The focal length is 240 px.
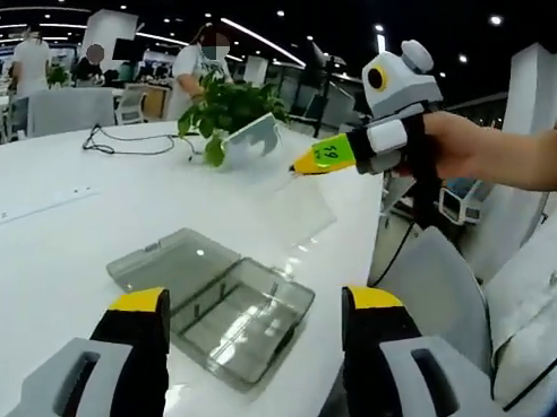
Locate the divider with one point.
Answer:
[299,214]

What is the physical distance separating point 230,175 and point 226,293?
1.496ft

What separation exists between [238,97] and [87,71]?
3.544 meters

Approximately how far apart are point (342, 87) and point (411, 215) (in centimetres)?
341.9

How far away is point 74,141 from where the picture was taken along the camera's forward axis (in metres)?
0.619

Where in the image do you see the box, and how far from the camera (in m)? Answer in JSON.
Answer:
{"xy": [215, 301], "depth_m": 0.296}

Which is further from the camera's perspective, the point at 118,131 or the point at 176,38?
the point at 176,38

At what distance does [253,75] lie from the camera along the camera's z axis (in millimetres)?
4758

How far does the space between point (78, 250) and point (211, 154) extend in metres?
0.471

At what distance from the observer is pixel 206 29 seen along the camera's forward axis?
4.119ft

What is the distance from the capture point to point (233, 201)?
0.570 metres

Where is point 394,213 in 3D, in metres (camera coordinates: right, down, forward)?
(1.413, 0.081, 2.664)

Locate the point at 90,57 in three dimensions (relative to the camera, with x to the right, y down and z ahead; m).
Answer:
(-2.805, -2.244, 2.187)

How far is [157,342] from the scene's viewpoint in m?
0.068

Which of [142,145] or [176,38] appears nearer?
[142,145]

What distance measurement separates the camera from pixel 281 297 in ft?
1.076

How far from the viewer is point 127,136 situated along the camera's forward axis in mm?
812

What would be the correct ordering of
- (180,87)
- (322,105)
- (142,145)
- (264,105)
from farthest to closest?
(322,105) → (180,87) → (142,145) → (264,105)

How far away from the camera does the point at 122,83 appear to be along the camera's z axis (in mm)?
2620
